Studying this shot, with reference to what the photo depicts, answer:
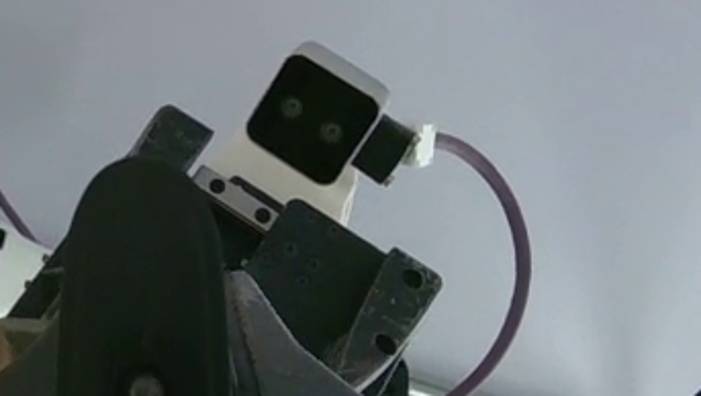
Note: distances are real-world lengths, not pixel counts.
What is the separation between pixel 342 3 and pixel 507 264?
347 millimetres

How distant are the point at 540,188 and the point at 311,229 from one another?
62.7 cm

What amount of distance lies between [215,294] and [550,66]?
791 mm

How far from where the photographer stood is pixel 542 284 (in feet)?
3.26

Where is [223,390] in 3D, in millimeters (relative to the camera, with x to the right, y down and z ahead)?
(-12, 18, 80)

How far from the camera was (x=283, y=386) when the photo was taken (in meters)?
0.10

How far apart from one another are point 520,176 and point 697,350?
1.059 feet

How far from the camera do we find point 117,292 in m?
0.08

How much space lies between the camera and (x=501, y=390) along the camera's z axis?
42.80 inches

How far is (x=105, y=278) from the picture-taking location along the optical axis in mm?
79

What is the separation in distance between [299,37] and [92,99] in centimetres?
20.5

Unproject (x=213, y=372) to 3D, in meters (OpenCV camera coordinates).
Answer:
(-0.013, 0.016, 0.080)

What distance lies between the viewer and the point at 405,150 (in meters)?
0.33

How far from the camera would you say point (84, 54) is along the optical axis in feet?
2.59

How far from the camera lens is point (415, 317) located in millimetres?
307

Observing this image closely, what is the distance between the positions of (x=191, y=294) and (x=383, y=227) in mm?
860

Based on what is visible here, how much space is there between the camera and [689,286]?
100.5 cm

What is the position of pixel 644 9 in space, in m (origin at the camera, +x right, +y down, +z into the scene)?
(0.244, -0.162, 0.813)
